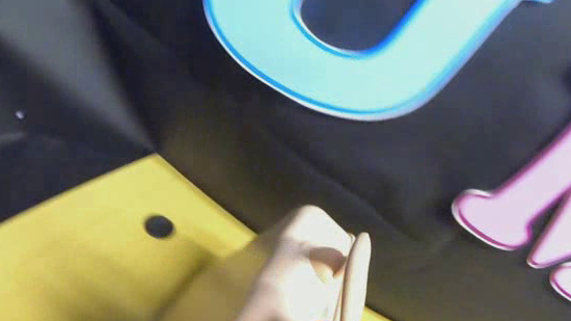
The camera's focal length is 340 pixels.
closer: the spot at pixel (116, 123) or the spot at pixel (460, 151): the spot at pixel (460, 151)
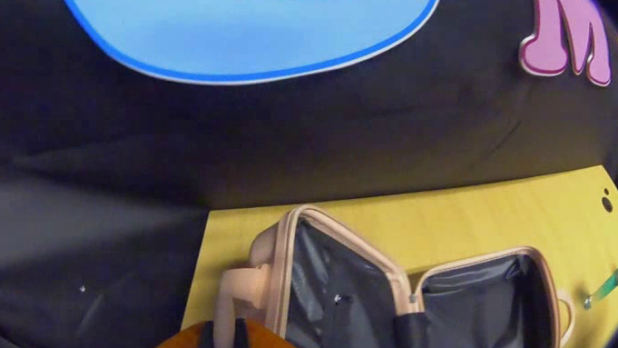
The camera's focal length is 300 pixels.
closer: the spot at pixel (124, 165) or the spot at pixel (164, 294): the spot at pixel (124, 165)
